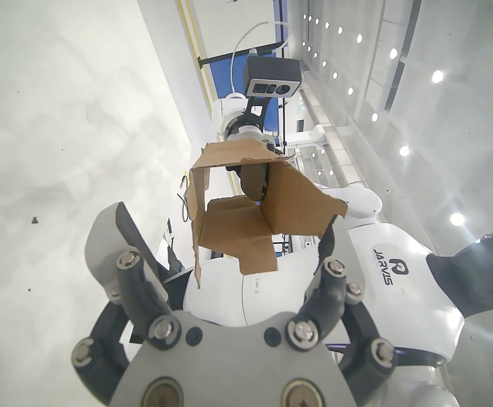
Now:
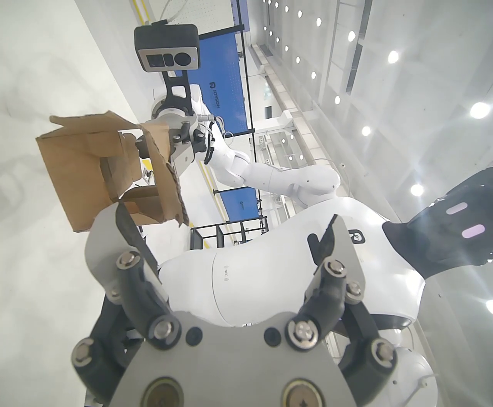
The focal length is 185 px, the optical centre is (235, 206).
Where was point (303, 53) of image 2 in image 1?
[341, 69]
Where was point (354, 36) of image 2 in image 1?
[396, 53]
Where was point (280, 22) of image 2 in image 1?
[320, 38]
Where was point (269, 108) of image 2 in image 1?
[301, 121]
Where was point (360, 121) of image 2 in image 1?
[398, 140]
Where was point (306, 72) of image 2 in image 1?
[343, 88]
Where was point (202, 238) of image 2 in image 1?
hidden
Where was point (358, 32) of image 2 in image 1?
[400, 50]
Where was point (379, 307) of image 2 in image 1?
[414, 341]
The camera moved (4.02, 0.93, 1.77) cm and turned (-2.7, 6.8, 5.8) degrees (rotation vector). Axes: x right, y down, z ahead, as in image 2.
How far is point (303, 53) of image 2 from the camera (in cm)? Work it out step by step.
Same point in image 1: (341, 69)
Lens distortion: too large to triangulate
Depth ≈ 523.7 cm
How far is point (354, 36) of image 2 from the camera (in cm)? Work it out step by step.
Same point in image 1: (396, 53)
Lens distortion: too large to triangulate
Depth ≈ 363.0 cm
